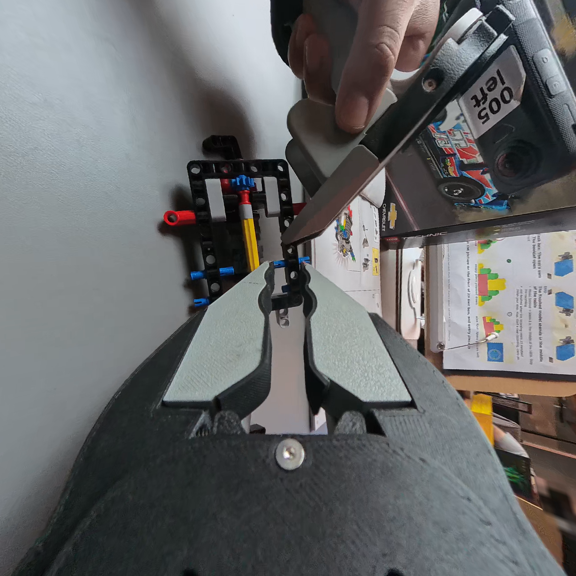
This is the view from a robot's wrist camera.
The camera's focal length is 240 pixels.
distance camera to the spot at (166, 95) ... 13.5 centimetres.
far object the spot at (130, 403) vs the spot at (515, 210) ... The spot at (515, 210).
farther target (the spot at (181, 141), the spot at (75, 148)) ... The spot at (181, 141).
Euclidean the spot at (75, 148)–the spot at (130, 403) ... 11.2 centimetres.
the spot at (178, 288) z-depth ... 13.9 centimetres.
the spot at (166, 257) depth from viewpoint ... 13.3 centimetres.
